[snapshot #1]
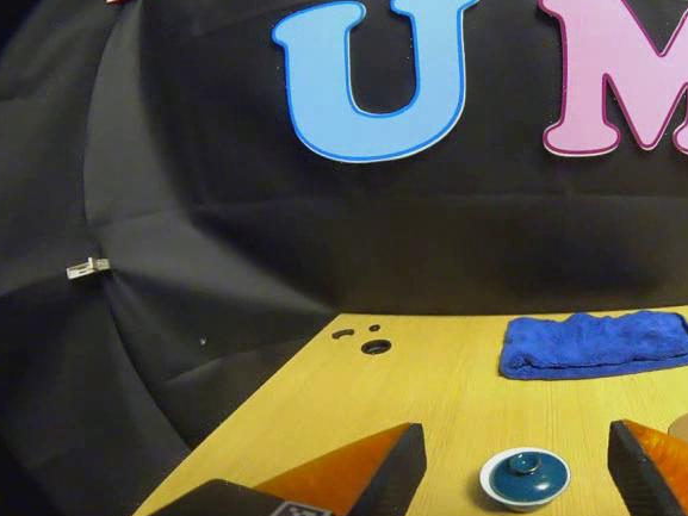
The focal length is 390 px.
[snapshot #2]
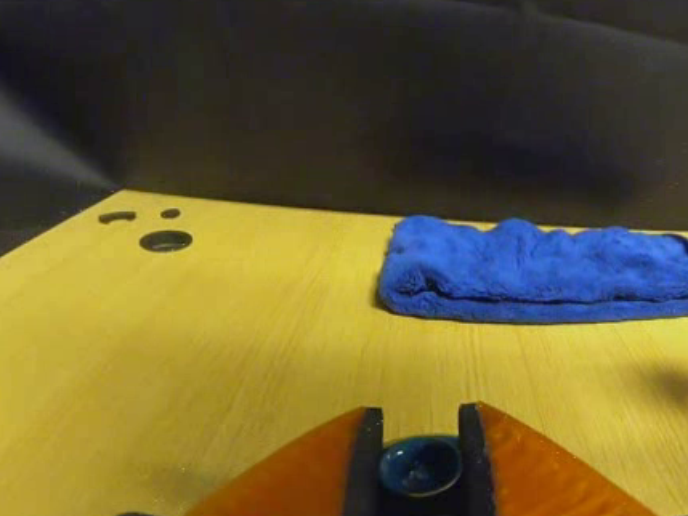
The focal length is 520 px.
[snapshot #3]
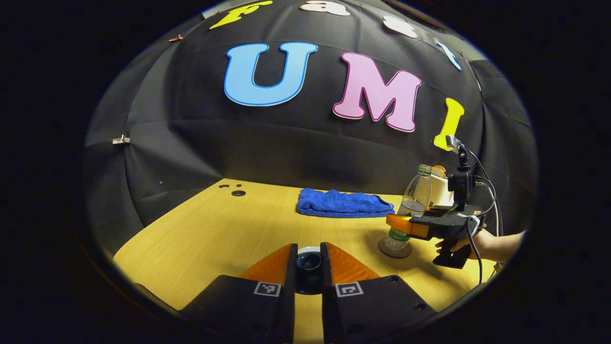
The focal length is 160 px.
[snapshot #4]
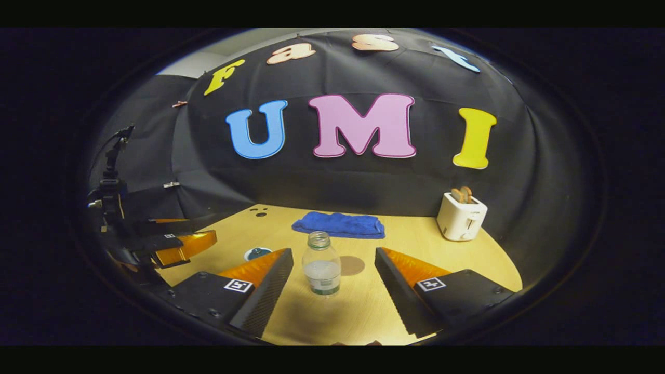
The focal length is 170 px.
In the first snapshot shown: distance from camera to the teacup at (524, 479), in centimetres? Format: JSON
{"value_cm": 24.4}
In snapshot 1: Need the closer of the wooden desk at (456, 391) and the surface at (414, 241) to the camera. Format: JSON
{"value": "wooden desk at (456, 391)"}
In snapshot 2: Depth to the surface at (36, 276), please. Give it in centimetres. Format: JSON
{"value_cm": 41.1}
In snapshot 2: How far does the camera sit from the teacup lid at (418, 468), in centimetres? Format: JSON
{"value_cm": 12.3}
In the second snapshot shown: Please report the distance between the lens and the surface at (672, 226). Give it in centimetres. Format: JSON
{"value_cm": 51.3}
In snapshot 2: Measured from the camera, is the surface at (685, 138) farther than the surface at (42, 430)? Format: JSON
{"value": true}
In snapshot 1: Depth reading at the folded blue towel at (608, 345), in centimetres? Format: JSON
{"value_cm": 43.4}
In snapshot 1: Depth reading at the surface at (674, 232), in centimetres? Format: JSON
{"value_cm": 43.3}
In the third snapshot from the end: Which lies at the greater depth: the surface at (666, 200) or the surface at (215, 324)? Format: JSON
{"value": "surface at (666, 200)"}
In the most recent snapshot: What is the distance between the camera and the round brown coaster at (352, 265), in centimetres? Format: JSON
{"value_cm": 42.3}
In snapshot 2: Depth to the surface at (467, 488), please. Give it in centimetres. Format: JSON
{"value_cm": 10.3}
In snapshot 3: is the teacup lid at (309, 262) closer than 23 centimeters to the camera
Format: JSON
{"value": true}
